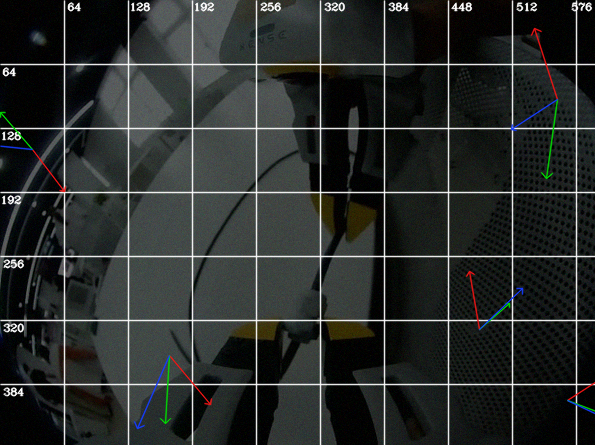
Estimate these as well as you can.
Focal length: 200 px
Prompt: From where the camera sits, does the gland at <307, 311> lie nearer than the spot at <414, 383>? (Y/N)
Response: N

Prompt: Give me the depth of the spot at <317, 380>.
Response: 6.8 in

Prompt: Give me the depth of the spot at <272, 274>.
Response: 11.0 in

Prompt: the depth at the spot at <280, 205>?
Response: 13.8 in

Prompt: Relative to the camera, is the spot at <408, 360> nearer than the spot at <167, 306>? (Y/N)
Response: Y

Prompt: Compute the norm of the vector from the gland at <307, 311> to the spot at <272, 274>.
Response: 7.0 in

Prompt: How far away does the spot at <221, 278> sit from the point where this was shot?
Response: 12.4 in

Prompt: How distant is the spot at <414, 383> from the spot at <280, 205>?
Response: 12.8 in

